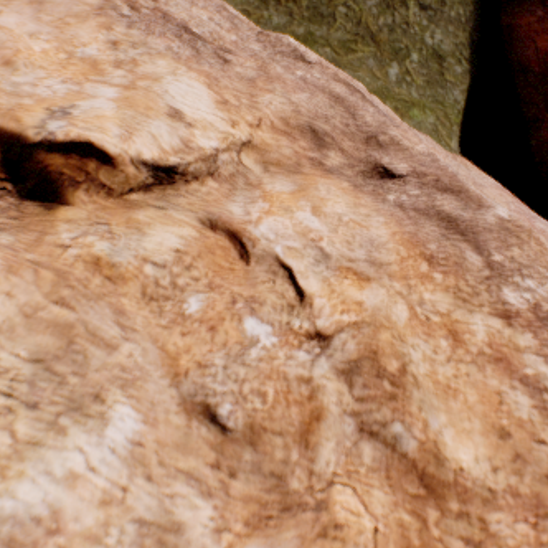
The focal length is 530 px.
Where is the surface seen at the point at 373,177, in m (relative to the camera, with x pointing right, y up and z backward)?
(3.52, 3.41, -17.84)

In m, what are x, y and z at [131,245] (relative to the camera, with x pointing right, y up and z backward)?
(-3.47, 0.85, -13.97)

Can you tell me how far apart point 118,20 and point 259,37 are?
5643mm

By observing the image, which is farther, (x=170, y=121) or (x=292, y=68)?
(x=292, y=68)

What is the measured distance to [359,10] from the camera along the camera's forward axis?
25004 millimetres

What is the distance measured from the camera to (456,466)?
464 inches

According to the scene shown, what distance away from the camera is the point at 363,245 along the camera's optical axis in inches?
620

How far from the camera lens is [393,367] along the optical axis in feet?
43.0

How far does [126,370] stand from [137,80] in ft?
31.9

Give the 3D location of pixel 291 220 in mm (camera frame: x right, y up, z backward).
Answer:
(591, 1704, -16042)

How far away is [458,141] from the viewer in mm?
24894

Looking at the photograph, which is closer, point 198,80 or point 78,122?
point 78,122

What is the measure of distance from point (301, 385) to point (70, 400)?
15.4ft

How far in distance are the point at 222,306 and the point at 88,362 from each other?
3.23m

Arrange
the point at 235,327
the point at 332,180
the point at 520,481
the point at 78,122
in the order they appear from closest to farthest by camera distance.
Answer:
the point at 520,481 < the point at 235,327 < the point at 78,122 < the point at 332,180

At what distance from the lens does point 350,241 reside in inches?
621

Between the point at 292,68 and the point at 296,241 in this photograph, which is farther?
the point at 292,68

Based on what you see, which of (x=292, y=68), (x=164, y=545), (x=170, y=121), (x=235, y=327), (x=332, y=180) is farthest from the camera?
(x=292, y=68)

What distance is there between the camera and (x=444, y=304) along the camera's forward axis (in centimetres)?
1435

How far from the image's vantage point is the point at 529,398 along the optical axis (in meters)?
12.7

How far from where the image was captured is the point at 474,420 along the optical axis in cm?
1240

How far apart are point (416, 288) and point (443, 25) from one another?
18773 mm

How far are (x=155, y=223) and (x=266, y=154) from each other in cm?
493
